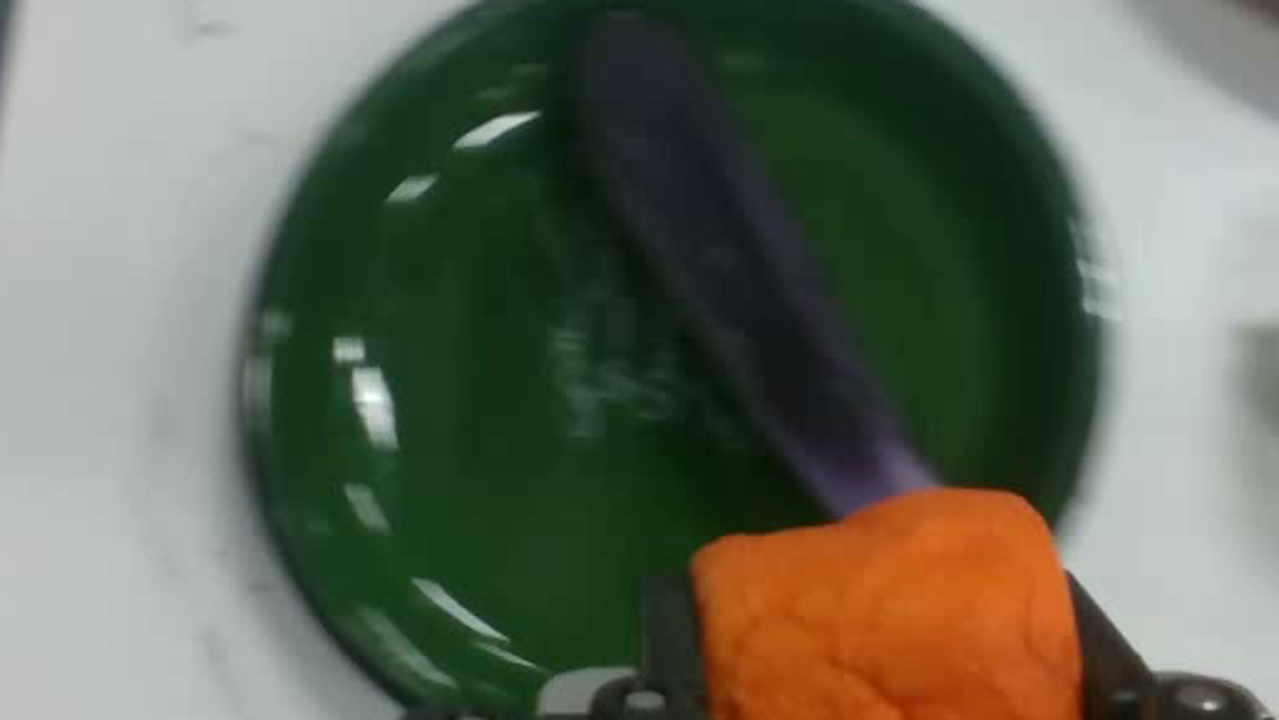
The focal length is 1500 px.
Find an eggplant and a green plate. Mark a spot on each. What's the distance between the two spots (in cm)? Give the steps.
Eggplant: at (743, 276), depth ~ 36.1 cm
Green plate: at (381, 527), depth ~ 38.5 cm
Gap across the image ~ 11.0 cm
Depth gap = 38.5 - 36.1 = 2.4 cm
Total distance = sqrt(gap across the image**2 + depth gap**2) = sqrt(11.0**2 + 2.4**2) = 11.3 cm
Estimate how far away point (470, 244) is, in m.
0.406
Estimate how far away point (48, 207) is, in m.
0.430
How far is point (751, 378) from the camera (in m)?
0.359
